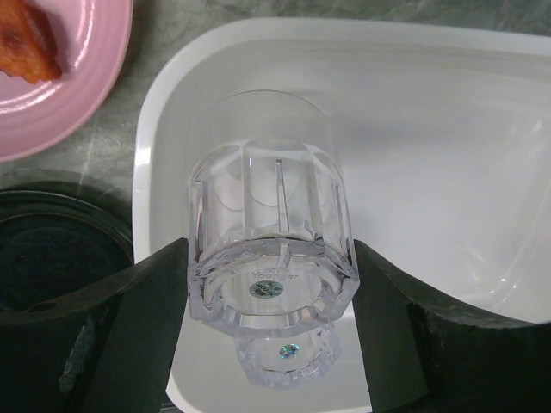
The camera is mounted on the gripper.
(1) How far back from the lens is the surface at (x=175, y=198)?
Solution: 197 millimeters
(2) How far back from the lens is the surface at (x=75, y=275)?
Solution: 252 millimeters
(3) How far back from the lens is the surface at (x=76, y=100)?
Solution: 194 millimeters
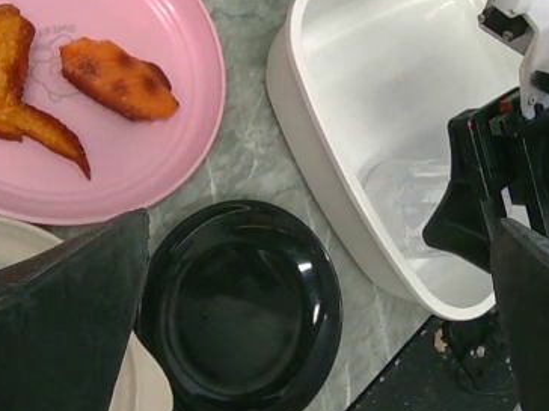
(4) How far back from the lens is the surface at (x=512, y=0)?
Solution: 305 millimeters
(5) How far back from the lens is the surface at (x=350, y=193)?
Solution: 381 millimeters
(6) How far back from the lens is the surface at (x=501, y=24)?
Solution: 317 millimeters
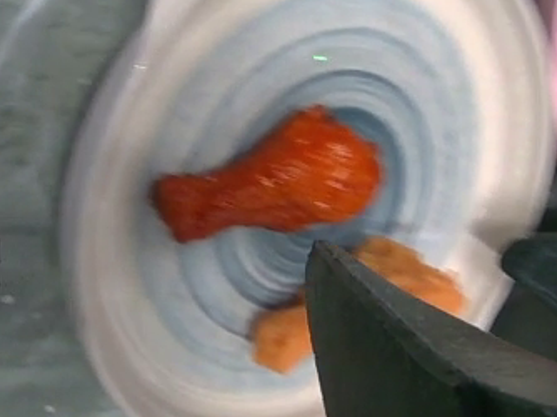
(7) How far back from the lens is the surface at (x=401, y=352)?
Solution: 90 millimeters
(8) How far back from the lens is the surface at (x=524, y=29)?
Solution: 233 millimeters
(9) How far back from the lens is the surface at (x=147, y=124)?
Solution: 183 millimeters
